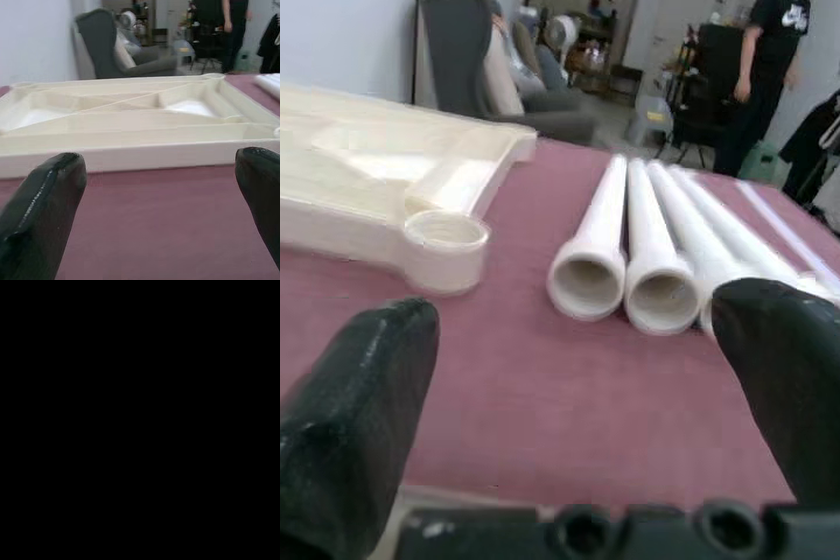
the surface at x=282, y=342 range from camera: 259 millimetres
the surface at x=345, y=198 range from camera: 351 millimetres
the surface at x=751, y=217 range from camera: 675 millimetres
the surface at x=485, y=217 range from camera: 464 millimetres
the surface at x=551, y=293 range from camera: 346 millimetres
